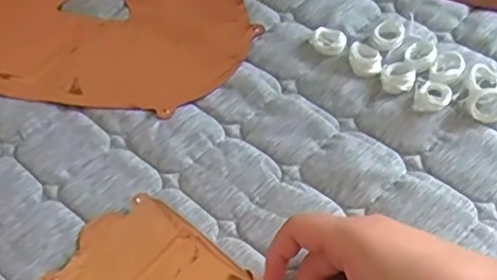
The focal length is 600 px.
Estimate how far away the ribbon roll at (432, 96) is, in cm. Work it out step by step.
Edge pixels: (414, 96), (452, 96)
Actual span ≈ 3.0 cm
Apparent span = 452 - 414 = 38 px
Distance = focal length * actual span / apparent span = 600 * 3.0 / 38 = 47.4 cm
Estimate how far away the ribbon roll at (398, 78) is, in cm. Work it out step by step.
Edge pixels: (380, 78), (415, 78)
Actual span ≈ 3.0 cm
Apparent span = 415 - 380 = 35 px
Distance = focal length * actual span / apparent span = 600 * 3.0 / 35 = 51.4 cm
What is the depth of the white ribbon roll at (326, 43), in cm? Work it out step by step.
Edge pixels: (309, 41), (346, 41)
Actual span ≈ 3.2 cm
Apparent span = 346 - 309 = 37 px
Distance = focal length * actual span / apparent span = 600 * 3.2 / 37 = 51.9 cm
